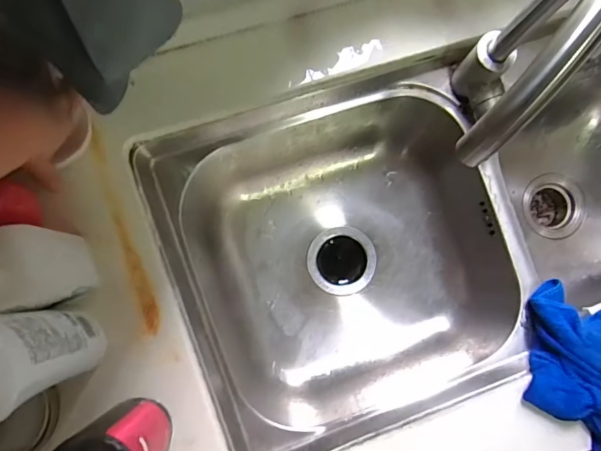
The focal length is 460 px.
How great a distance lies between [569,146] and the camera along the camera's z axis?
0.675 m

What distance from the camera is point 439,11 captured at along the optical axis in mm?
540

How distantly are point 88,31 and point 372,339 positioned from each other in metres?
0.551

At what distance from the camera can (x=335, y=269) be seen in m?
0.790

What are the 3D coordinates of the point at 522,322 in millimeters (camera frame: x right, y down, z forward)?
(279, 121, 544)

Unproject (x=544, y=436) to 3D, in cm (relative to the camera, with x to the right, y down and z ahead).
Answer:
(28.1, 24.2, 48.7)

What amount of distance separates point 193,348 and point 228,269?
0.645ft

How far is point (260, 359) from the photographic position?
676 mm

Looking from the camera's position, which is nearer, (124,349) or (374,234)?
(124,349)

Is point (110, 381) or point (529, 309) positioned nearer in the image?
point (110, 381)

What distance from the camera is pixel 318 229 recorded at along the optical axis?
0.735 meters

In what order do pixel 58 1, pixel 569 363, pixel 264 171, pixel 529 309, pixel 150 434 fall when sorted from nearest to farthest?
pixel 58 1, pixel 150 434, pixel 569 363, pixel 529 309, pixel 264 171

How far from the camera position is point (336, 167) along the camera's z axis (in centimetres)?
71.7

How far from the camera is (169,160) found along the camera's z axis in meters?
0.548

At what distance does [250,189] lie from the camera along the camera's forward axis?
71.5 cm

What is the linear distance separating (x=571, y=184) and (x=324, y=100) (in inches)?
17.72

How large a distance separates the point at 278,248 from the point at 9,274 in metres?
0.394

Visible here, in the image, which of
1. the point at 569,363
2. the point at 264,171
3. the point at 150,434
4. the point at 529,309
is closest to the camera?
the point at 150,434

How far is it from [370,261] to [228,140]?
300mm

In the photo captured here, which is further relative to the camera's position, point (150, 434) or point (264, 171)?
point (264, 171)

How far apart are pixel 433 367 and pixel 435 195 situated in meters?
0.267

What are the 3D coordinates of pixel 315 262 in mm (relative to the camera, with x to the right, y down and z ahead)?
(25, 60, 727)

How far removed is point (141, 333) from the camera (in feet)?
1.616
